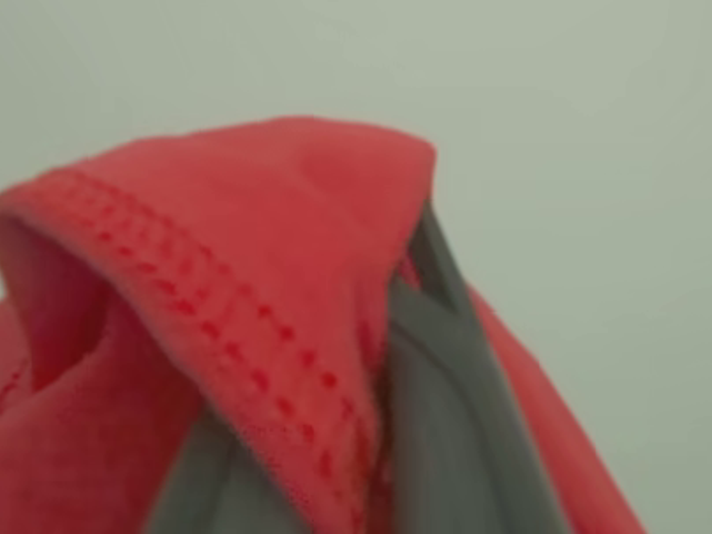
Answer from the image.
Along the viewing direction, how far away is the surface at x=180, y=43 in centimeters? The camera is 68.1 cm from the surface at x=180, y=43.
How far away does the surface at x=467, y=170 sit from the point where this was shot in centimeters? Estimated at 69.7 cm.
For this image, determine the depth of the surface at x=318, y=64. Measure in centimeters. Estimated at 68.0 cm.
how far away is the surface at x=638, y=302 from the surface at x=642, y=367
Measure in centimeters. approx 5.5 cm
What's the depth to the surface at x=415, y=23 in centimeters? Its depth is about 66.6 cm.
